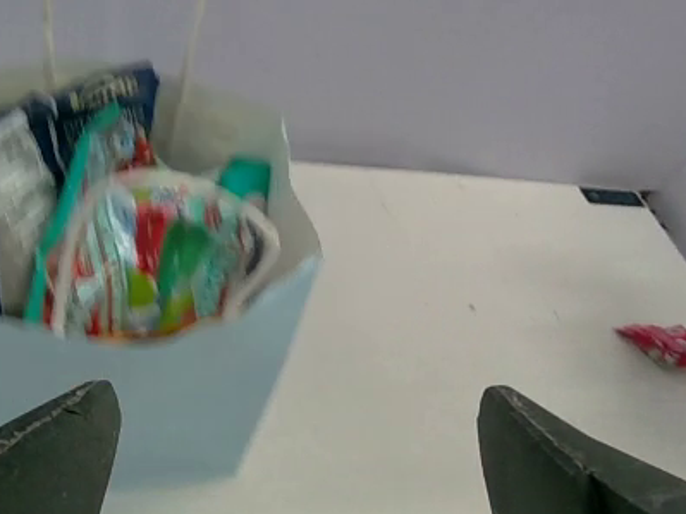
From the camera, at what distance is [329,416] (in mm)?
589

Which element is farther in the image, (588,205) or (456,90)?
(588,205)

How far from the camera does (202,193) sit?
0.382 meters

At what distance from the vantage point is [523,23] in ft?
2.502

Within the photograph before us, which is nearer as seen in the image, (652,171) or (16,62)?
(16,62)

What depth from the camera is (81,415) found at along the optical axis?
126 millimetres

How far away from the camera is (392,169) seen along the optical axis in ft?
2.845

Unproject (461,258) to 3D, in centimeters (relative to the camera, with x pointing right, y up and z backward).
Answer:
(13.7, -0.3, -79.4)

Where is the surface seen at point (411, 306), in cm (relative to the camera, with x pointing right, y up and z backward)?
(7.2, -5.3, -71.4)

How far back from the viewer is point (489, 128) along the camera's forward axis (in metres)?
0.866

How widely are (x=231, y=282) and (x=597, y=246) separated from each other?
639 mm

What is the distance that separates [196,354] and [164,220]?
77 mm

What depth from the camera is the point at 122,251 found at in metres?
0.352

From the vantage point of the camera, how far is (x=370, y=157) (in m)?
0.853

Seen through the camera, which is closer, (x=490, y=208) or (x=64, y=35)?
(x=64, y=35)

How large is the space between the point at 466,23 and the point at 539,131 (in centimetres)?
21.1

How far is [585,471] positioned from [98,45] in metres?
0.665

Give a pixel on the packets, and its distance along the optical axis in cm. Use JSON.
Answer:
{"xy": [134, 248], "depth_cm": 35.6}
